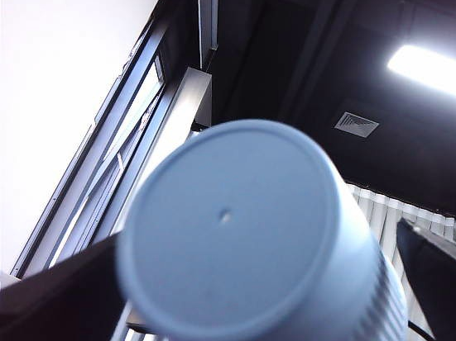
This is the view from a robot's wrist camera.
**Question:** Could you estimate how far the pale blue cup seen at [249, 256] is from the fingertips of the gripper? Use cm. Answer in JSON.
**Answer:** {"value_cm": 4.9}

